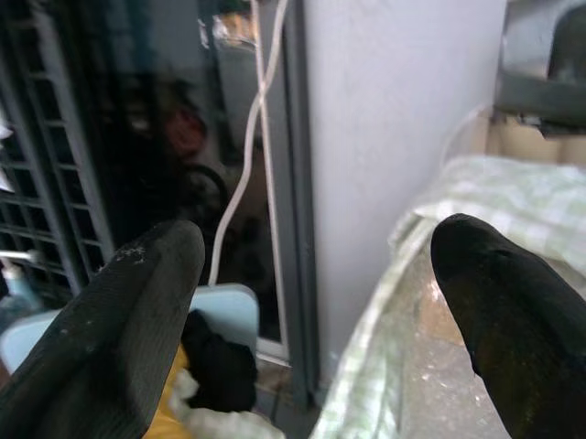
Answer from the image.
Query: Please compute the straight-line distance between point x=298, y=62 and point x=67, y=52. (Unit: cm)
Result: 65.1
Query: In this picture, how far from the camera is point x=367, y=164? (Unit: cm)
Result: 80.5
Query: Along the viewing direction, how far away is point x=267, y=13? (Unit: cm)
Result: 70.2
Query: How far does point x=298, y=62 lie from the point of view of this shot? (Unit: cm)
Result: 73.2
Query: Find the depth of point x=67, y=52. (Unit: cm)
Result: 96.0
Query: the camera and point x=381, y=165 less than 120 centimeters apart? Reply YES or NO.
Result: YES
